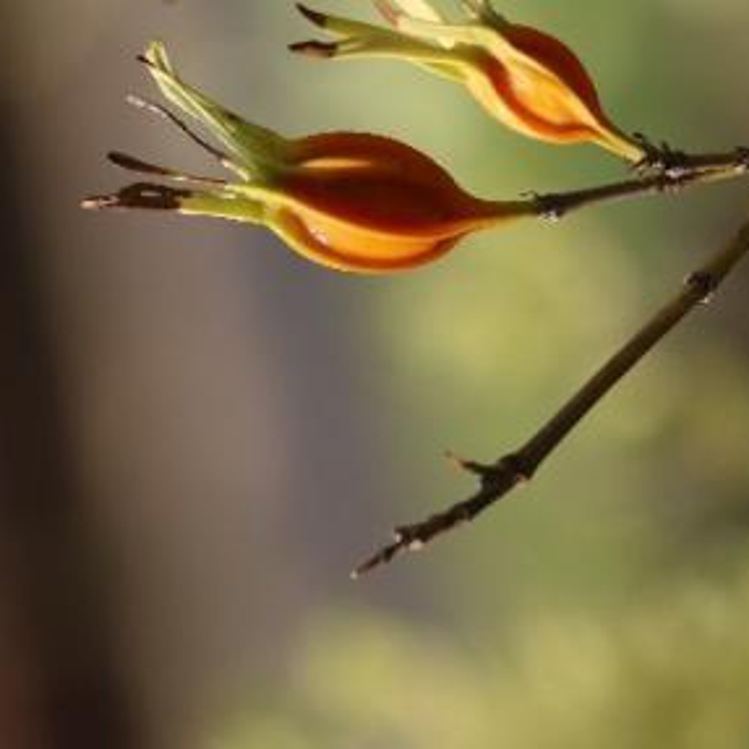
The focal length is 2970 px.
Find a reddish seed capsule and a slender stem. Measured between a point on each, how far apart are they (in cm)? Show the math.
Reddish seed capsule: at (314, 186), depth ≈ 21.6 cm
Slender stem: at (669, 176), depth ≈ 20.6 cm
Gap in the image plane ≈ 2.5 cm
Depth gap = 21.6 − 20.6 = 1.0 cm
Straight-line distance = √(gap in the image plane² + depth gap²) = √(2.5² + 1.0²) = 2.7 cm
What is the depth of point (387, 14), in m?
0.219
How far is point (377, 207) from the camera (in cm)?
21.6
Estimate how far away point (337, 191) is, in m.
0.216
